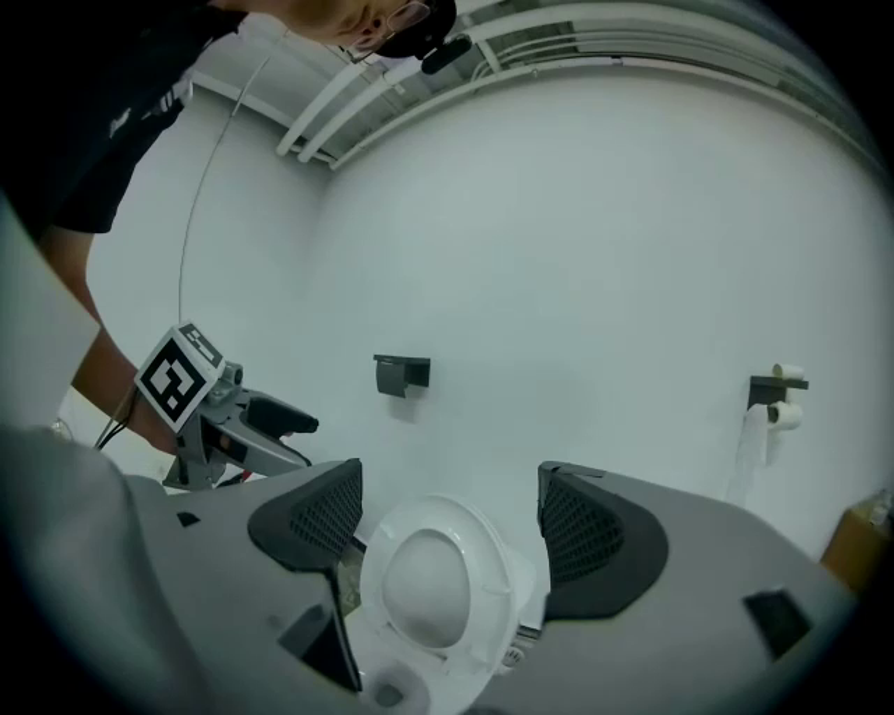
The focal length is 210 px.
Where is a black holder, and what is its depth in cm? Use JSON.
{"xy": [396, 373], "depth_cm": 64.4}
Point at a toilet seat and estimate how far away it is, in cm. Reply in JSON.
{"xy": [408, 517], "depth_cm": 39.1}
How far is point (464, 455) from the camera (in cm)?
63.3
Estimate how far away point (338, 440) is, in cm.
98.1
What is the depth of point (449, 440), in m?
0.66
